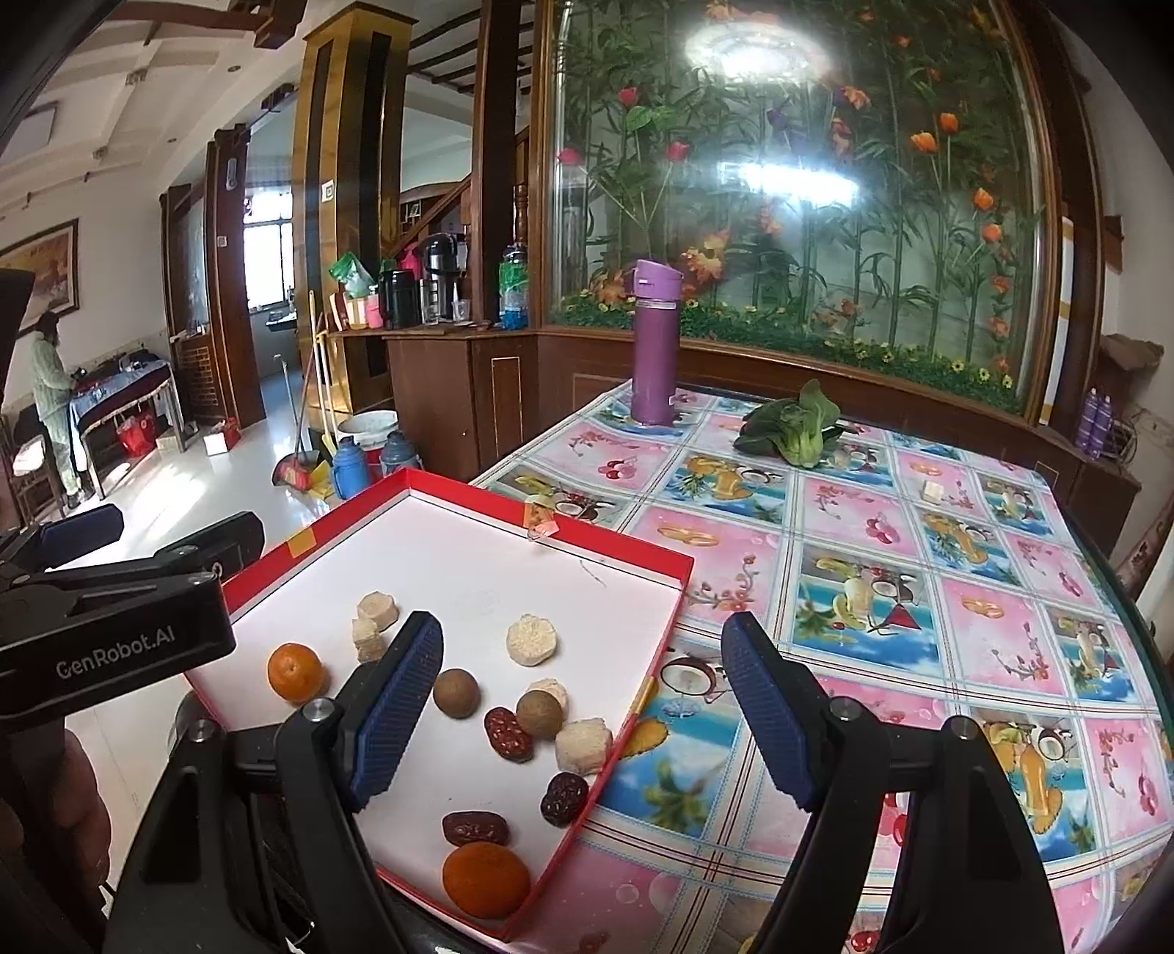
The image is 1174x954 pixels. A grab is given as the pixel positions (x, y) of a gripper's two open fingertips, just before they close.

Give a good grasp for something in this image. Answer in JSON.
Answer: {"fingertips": [[489, 648], [572, 648]]}

